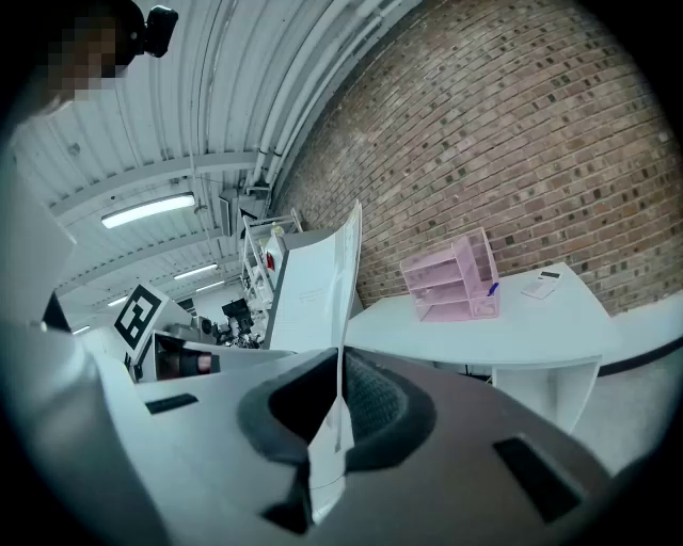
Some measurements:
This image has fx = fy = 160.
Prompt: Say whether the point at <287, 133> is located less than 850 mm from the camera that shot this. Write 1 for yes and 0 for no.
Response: 0

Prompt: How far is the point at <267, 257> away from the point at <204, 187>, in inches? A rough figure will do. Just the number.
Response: 70

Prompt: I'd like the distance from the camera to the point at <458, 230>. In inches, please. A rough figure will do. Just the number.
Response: 29

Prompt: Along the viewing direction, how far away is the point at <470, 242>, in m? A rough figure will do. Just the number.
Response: 0.71

